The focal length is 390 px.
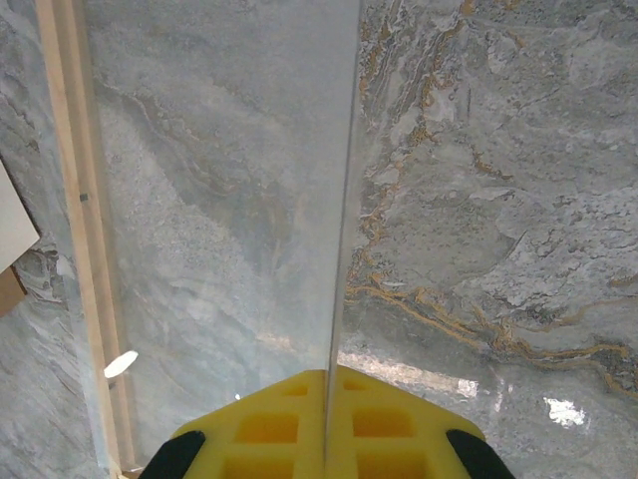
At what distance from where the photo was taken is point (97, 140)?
0.244 m

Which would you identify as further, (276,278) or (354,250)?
(276,278)

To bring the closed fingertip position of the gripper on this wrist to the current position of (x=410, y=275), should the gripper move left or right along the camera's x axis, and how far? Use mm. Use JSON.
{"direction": "right", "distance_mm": 40}

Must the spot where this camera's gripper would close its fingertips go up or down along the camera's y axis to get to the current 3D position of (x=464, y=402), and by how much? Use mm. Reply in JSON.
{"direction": "down", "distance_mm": 41}

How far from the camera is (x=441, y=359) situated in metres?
0.182

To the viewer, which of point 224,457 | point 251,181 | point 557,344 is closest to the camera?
point 224,457

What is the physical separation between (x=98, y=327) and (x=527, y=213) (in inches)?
10.68

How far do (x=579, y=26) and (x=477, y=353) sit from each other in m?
0.133

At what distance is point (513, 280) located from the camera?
0.161m

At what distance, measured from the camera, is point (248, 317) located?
0.226 m

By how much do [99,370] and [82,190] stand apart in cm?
13.0

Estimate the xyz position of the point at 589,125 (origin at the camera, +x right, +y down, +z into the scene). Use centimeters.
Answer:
(9.7, -4.1, 13.8)

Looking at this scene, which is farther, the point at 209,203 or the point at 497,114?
the point at 209,203

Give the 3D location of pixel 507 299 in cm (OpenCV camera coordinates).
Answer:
(7.9, 2.5, 16.3)

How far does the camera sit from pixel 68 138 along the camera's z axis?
9.33 inches

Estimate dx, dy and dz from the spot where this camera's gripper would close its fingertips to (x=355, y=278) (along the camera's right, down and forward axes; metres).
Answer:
(0.016, -0.016, 0.098)

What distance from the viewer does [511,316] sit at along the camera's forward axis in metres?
0.164

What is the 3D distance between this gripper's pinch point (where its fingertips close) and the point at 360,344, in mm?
108

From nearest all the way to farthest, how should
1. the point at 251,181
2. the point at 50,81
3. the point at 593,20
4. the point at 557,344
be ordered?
the point at 593,20, the point at 557,344, the point at 251,181, the point at 50,81

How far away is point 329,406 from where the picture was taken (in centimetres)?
7.2

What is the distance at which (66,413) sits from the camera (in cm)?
33.9

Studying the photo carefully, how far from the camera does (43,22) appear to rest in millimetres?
224

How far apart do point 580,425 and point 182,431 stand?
17.1cm

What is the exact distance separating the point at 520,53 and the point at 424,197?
0.209 ft

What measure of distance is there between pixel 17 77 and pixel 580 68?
0.332 meters

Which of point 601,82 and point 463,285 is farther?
point 463,285

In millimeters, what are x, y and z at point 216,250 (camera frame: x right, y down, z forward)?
(-60, 6, 225)
